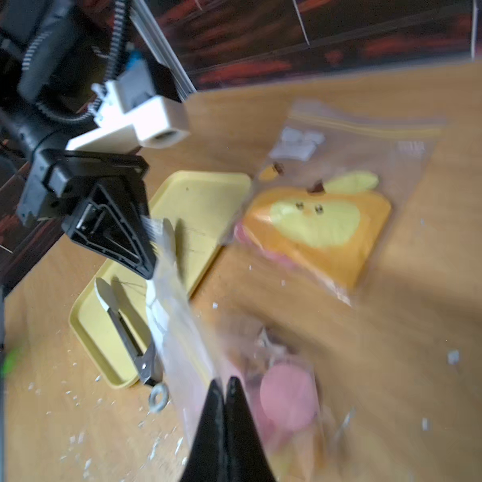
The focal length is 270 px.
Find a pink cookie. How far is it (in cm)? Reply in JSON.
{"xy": [288, 389], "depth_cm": 21.1}
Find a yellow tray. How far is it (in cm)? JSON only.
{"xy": [197, 198], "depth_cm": 44.2}
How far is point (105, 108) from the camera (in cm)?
17.8
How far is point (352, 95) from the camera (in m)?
0.37
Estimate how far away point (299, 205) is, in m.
0.27
